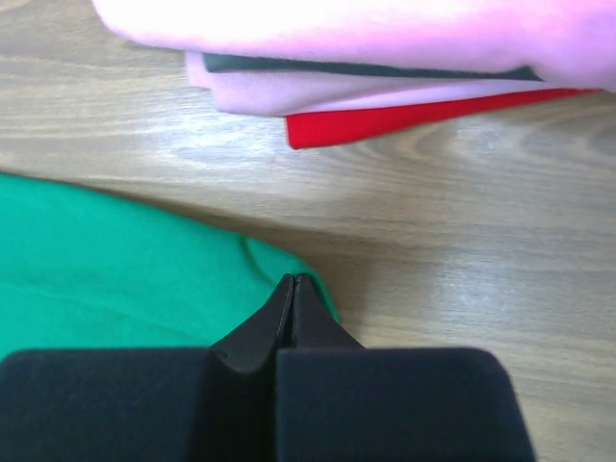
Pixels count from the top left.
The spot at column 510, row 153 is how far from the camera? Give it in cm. Approximately 16.6 centimeters.
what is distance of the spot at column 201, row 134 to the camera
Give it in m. Approximately 0.205 meters.
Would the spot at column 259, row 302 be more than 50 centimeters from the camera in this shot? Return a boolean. False
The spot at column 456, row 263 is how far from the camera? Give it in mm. Approximately 183 millimeters.
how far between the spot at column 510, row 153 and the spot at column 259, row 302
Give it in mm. Approximately 147 millimeters.
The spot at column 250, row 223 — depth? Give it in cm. Approximately 20.9 centimeters.
